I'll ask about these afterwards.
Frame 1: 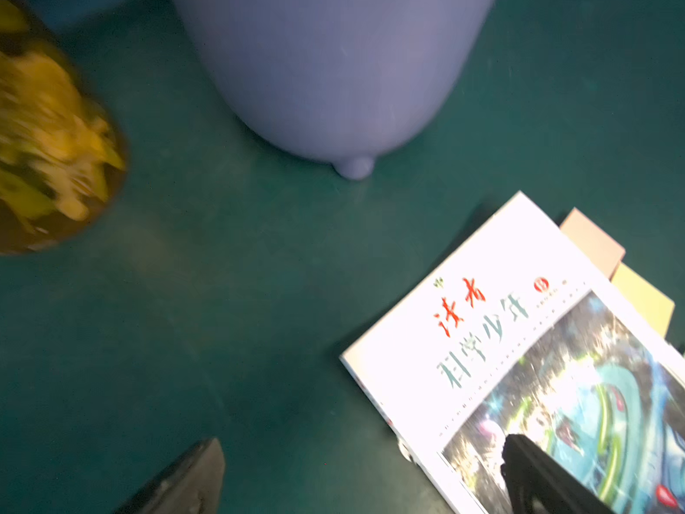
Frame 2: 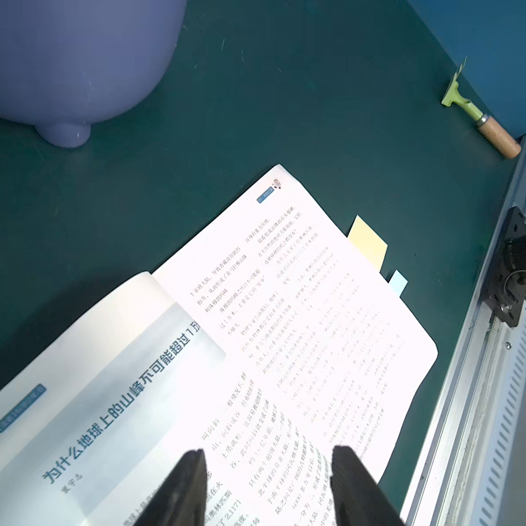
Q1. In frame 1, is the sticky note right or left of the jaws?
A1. right

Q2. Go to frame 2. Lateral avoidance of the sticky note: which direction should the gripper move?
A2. left

